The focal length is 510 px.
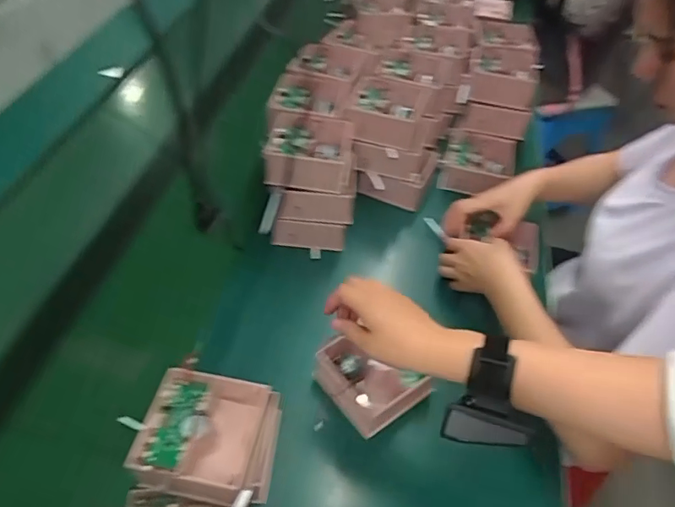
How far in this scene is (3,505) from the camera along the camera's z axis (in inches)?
21.02

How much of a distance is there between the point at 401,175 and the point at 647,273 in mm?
359

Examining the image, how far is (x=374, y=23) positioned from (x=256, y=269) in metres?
0.518

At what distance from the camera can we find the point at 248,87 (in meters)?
1.218

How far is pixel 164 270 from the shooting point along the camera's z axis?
26.06 inches

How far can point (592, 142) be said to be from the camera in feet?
5.647

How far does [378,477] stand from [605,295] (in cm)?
34.7

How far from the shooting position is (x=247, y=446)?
0.478 m

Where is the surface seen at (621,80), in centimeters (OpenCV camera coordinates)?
(79.9, -48.6, 147.2)

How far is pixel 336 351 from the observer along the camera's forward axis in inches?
22.83

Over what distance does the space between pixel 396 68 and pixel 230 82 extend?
63.3 cm

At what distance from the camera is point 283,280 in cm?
72.4

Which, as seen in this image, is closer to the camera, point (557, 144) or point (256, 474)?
point (256, 474)

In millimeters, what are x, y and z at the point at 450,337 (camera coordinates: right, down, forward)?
(99, 74, 446)

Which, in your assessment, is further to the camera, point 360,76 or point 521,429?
point 360,76

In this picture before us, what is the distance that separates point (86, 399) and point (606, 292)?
2.048 feet

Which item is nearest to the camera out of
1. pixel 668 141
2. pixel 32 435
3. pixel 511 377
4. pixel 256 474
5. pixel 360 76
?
pixel 511 377

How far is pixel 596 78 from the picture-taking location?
1.445 meters

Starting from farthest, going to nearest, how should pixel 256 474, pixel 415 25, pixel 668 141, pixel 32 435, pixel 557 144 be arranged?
pixel 557 144
pixel 415 25
pixel 668 141
pixel 32 435
pixel 256 474

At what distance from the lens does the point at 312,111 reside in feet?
2.354

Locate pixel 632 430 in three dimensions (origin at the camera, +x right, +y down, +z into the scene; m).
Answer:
(0.218, 0.131, 0.377)

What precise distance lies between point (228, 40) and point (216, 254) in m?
1.264
